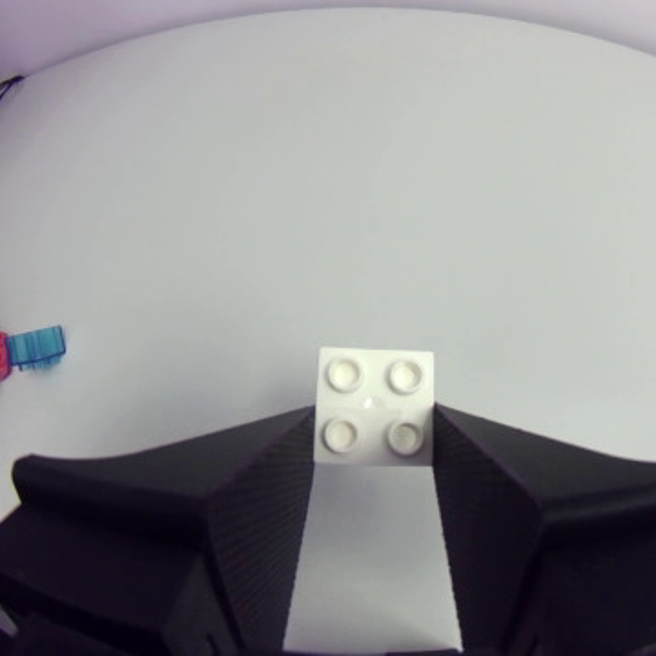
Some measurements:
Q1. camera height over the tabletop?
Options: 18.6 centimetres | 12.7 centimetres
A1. 18.6 centimetres

